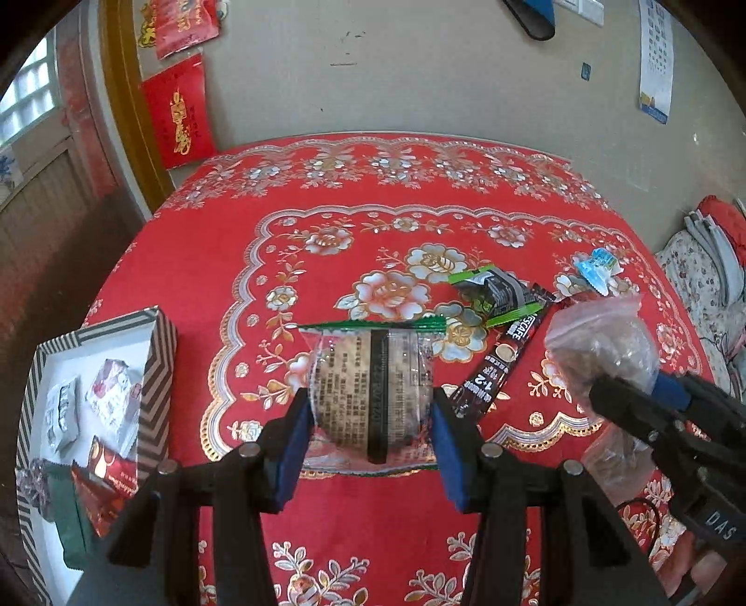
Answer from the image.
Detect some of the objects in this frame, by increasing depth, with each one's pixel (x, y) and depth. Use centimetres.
striped box: [151, 447]; 13.1 cm
black coffee stick packet: [474, 397]; 17.5 cm
green and black snack packet: [493, 293]; 19.8 cm
blue candy wrapper: [597, 270]; 23.4 cm

